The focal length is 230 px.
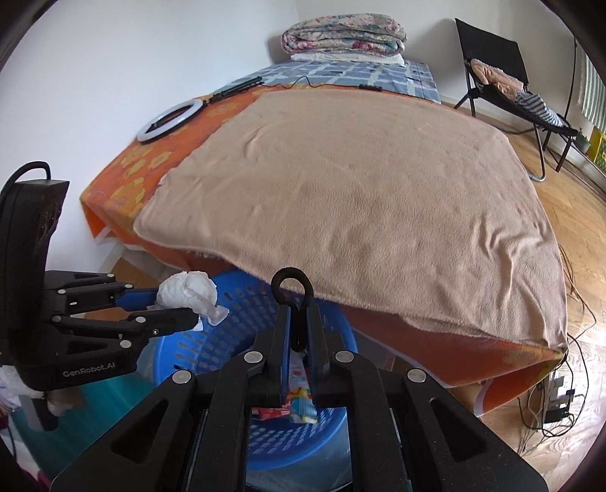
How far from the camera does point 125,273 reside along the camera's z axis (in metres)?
0.67

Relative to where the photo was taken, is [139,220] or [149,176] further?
[149,176]

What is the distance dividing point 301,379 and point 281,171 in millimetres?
335

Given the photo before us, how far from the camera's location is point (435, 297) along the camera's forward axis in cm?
18.8

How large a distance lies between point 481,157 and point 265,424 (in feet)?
2.04

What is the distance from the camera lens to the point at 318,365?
0.245 feet

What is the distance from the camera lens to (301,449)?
0.542ft

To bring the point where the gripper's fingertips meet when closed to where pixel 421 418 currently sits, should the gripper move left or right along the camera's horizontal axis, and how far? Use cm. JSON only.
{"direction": "right", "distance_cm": 3.3}

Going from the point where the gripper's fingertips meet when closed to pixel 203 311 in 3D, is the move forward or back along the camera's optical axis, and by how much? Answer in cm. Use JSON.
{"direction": "forward", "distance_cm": 2.3}

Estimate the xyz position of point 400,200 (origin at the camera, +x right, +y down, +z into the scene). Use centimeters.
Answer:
(12.0, -6.0, 25.2)

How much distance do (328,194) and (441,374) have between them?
1.032 ft

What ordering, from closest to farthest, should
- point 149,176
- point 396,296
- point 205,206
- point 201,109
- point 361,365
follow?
point 361,365 < point 396,296 < point 205,206 < point 149,176 < point 201,109

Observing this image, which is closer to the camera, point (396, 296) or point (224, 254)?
point (396, 296)

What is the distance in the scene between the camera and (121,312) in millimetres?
584

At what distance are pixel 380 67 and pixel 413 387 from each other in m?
1.29

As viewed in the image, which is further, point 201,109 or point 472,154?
point 201,109

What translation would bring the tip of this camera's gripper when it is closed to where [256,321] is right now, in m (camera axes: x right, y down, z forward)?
(-0.076, 0.088, 0.271)

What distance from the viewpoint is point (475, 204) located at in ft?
0.78

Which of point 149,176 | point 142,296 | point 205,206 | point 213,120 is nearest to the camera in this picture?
point 142,296

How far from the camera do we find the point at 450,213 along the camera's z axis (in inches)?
9.25

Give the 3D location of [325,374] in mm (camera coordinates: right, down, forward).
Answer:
(10, 43, 73)

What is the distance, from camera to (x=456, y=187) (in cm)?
26.0

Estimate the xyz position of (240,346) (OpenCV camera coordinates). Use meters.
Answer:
(-0.112, 0.185, 0.417)

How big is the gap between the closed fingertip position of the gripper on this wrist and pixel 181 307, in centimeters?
8.8

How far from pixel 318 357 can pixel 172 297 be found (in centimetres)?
12.2

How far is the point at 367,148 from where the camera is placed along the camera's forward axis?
0.32 m

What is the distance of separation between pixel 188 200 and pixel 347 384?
32.2cm
